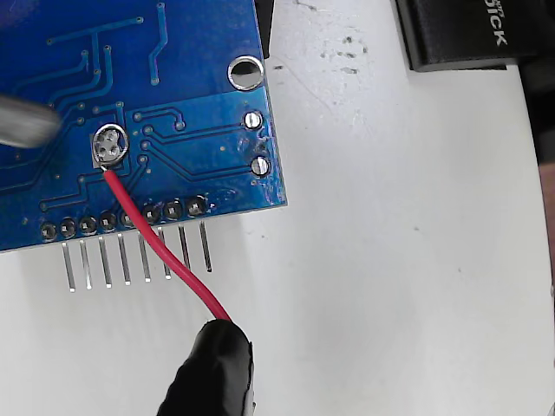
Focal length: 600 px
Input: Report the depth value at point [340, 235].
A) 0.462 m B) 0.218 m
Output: B) 0.218 m
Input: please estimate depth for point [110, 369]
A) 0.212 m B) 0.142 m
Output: A) 0.212 m
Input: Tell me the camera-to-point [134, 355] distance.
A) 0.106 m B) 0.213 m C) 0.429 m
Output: B) 0.213 m
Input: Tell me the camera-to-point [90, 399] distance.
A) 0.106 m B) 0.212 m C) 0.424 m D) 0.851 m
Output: B) 0.212 m
